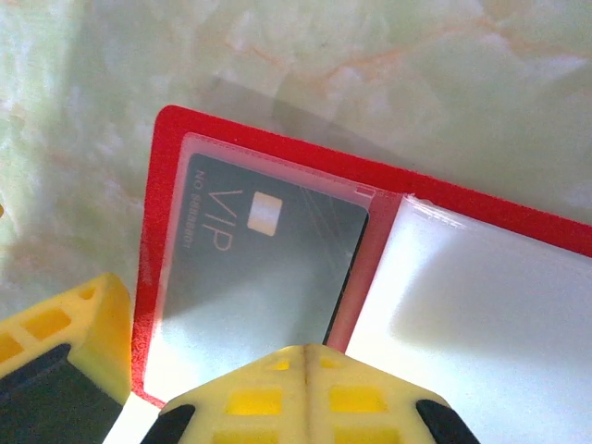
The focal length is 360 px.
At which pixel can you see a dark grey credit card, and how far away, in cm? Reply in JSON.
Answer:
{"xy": [264, 254], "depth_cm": 10.1}

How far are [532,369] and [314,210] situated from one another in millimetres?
64

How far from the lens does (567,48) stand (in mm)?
76

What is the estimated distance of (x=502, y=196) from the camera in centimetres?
8.5

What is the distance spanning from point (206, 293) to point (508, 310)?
8.1 centimetres

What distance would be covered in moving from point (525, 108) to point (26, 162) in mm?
215

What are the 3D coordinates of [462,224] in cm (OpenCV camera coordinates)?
(3.9, 0.0, 8.6)

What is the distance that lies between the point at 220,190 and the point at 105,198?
0.269ft

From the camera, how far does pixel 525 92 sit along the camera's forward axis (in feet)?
0.264

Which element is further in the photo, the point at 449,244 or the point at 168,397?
the point at 168,397

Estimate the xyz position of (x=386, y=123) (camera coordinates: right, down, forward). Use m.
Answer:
(0.023, -0.026, 0.096)

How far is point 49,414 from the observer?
91 mm

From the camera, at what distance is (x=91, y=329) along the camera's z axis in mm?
101

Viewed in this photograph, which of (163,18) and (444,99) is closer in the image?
(444,99)

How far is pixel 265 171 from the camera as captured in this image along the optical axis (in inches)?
3.78

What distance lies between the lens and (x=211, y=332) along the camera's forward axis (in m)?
0.112

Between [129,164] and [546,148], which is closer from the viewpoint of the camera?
[546,148]

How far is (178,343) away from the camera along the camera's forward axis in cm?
11.6
